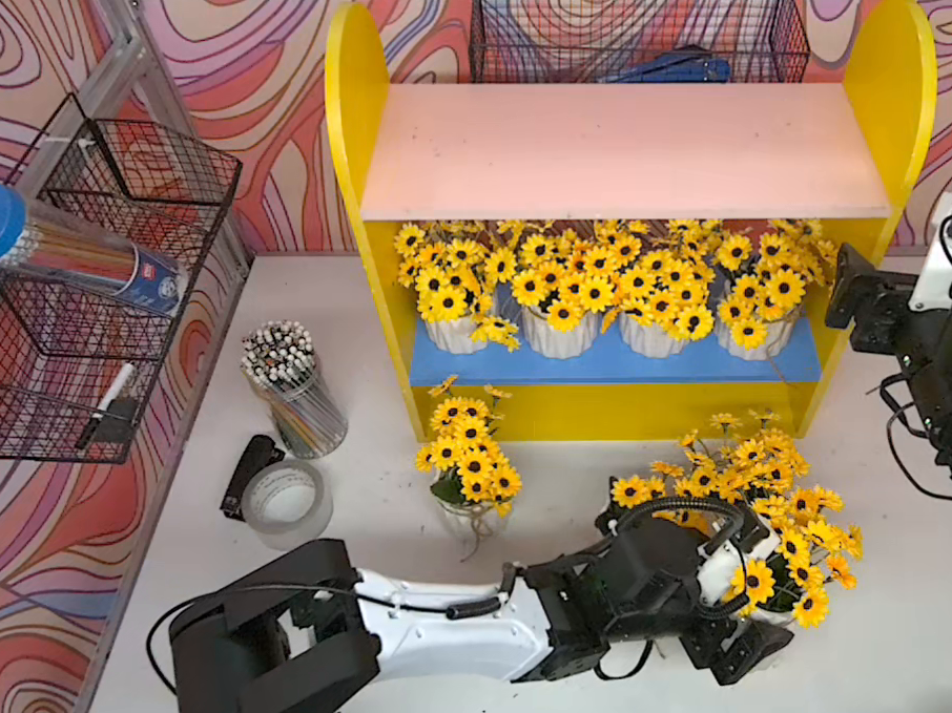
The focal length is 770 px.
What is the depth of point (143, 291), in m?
0.76
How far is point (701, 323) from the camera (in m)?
0.81
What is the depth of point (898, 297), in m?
0.59
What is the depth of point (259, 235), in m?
1.23
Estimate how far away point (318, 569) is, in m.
0.48
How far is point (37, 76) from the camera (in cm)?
80.0
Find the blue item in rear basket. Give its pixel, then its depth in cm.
(696, 64), 89.6 cm
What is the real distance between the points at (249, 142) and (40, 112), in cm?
33.6
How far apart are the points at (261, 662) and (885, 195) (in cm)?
63.6
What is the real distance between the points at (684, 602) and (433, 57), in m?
0.74
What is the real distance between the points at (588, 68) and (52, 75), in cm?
61.9
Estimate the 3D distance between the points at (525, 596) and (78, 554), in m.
0.58
